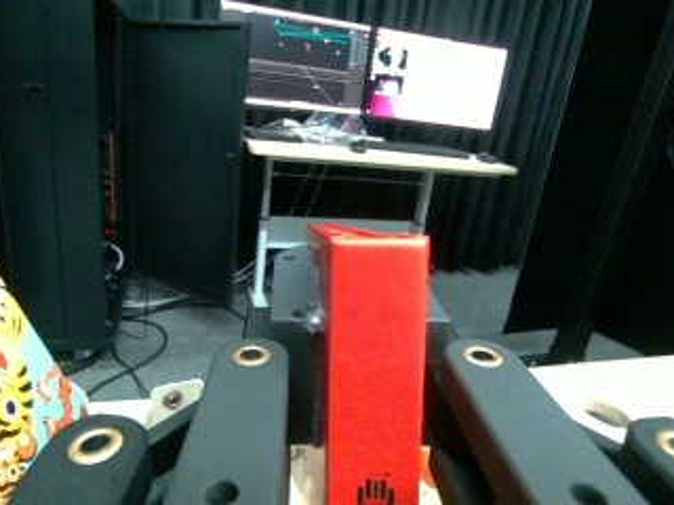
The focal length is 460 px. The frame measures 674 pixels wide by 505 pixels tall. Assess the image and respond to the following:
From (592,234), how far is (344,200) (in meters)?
1.054

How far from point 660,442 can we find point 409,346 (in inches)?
1.25

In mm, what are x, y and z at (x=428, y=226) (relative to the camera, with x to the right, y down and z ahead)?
(495, -145, 2550)

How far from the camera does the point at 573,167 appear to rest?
5.034 ft

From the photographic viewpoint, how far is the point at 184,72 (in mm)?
1527

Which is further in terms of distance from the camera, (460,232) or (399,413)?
(460,232)

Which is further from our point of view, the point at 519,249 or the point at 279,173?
the point at 519,249

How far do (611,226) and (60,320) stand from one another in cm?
179.3

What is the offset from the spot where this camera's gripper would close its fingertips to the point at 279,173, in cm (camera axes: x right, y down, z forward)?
(-26.4, -36.2, 192.5)

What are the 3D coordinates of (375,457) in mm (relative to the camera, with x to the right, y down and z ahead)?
(6, 30, 67)

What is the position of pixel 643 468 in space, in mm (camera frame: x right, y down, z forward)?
(36, 26, 58)

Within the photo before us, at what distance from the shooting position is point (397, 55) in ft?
6.088

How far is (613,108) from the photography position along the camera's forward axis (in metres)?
1.506

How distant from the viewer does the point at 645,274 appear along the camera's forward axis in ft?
5.306

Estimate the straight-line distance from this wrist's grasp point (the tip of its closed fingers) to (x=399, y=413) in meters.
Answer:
0.049

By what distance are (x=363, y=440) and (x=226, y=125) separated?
1.528m

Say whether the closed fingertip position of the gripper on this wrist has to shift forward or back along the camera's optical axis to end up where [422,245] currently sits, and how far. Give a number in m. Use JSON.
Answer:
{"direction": "back", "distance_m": 0.046}

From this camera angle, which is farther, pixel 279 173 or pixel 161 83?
pixel 279 173

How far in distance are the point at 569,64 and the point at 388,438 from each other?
290.7cm

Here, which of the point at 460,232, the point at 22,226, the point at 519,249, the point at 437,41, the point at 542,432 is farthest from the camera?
the point at 519,249

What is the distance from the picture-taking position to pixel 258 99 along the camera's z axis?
67.44 inches

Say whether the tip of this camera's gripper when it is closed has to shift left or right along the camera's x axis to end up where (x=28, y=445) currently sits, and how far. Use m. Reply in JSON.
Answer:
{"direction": "left", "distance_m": 0.101}

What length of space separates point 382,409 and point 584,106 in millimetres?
1664

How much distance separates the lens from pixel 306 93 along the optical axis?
178.2 cm

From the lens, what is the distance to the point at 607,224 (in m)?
1.614

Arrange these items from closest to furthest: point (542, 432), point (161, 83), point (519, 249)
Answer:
point (542, 432) → point (161, 83) → point (519, 249)

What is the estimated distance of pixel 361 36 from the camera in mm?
1793
